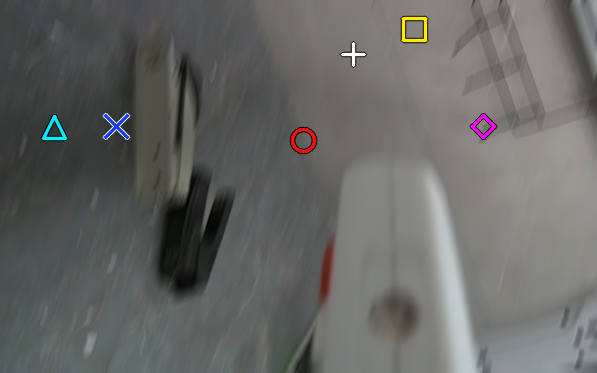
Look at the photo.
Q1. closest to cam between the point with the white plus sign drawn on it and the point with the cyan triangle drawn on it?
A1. Closer: the point with the cyan triangle drawn on it

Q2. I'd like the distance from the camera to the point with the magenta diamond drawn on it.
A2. 71.7 centimetres from the camera.

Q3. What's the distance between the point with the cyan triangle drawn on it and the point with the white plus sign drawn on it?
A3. Around 49.9 centimetres.

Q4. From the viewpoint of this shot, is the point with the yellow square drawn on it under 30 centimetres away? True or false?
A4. False.

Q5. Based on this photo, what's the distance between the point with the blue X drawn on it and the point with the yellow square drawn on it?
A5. Around 48.3 centimetres.

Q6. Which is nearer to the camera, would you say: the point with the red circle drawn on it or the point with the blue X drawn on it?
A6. That would be the point with the blue X drawn on it.

